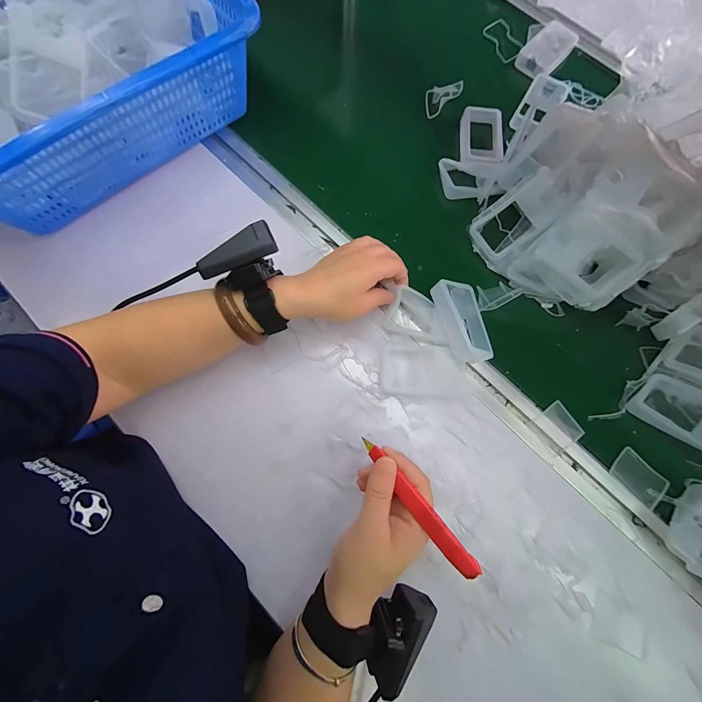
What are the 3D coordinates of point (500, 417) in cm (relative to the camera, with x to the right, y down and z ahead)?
(16.7, 7.5, 35.2)

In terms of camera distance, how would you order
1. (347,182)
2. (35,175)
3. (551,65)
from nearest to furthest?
(35,175), (551,65), (347,182)

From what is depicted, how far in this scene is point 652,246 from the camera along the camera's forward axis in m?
0.317

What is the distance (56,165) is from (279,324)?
286mm

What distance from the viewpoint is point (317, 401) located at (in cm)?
34.9

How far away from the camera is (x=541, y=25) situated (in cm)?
52.0

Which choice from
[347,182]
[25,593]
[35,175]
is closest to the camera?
[25,593]

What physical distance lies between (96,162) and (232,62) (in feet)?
0.632

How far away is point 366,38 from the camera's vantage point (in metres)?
0.829

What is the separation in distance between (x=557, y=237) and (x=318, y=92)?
0.976 m

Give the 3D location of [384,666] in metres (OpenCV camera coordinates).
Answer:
(0.026, 0.241, 0.239)

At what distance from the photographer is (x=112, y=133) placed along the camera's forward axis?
0.336 metres

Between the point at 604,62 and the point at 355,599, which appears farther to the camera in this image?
the point at 604,62

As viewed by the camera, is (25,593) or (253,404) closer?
(25,593)

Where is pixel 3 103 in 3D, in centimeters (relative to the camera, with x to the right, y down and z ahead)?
(-35.4, -25.2, 31.9)

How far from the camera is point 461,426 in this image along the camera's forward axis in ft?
1.123

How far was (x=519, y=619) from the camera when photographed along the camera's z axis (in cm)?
30.1

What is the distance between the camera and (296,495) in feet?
1.068

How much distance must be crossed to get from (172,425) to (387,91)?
1.067 metres

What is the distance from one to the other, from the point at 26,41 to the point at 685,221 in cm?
65.4

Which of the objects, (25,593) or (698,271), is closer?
(25,593)

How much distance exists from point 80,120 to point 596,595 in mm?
679

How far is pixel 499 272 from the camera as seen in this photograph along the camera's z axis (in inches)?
15.71
